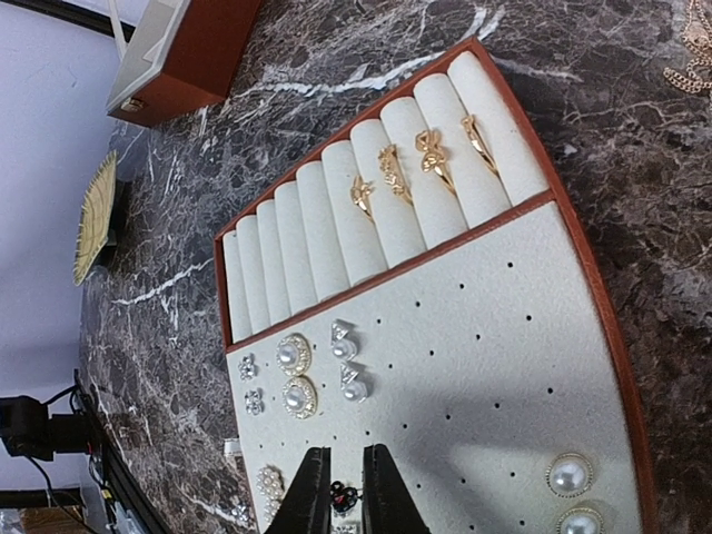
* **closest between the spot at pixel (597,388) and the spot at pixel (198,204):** The spot at pixel (597,388)
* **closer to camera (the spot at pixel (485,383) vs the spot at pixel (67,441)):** The spot at pixel (485,383)
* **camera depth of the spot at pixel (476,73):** 10.3 cm
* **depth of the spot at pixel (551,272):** 8.2 cm
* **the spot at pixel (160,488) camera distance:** 27.2 cm
